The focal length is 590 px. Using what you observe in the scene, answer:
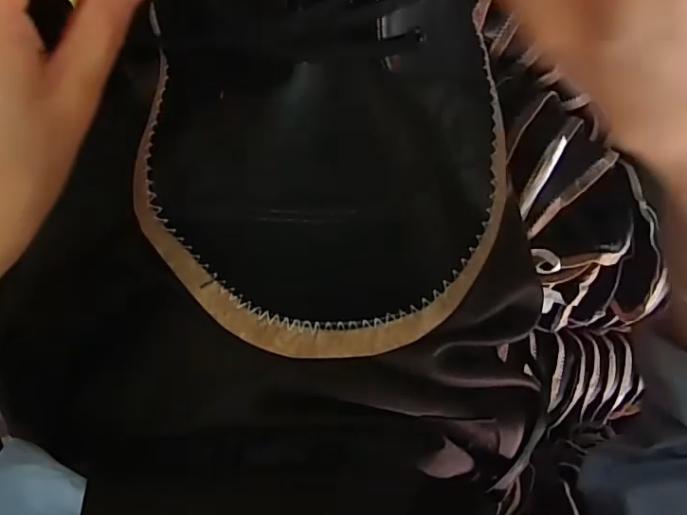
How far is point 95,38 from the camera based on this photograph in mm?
141

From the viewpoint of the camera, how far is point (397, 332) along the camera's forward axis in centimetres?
27.2

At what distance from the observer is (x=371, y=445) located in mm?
290

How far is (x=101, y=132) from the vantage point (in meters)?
0.29

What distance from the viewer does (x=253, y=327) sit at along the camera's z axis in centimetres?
27.4

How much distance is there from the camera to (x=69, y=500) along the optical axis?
0.18 m

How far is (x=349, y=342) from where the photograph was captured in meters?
0.28

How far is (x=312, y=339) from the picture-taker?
0.903ft
